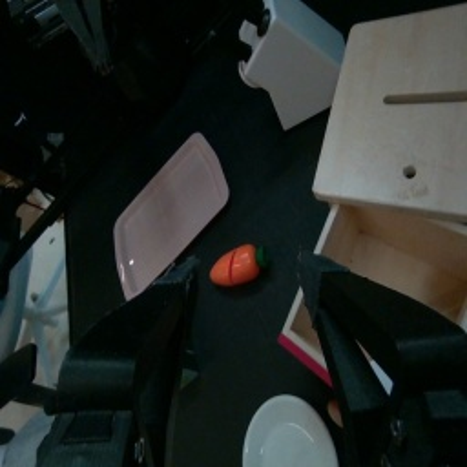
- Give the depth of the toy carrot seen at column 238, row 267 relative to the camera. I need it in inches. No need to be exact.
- 14 inches.
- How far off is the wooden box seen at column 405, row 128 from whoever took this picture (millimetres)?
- 228 millimetres.
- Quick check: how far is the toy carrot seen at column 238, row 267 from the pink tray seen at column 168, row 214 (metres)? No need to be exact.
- 0.19 metres.
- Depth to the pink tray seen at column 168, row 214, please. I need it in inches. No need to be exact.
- 19 inches.
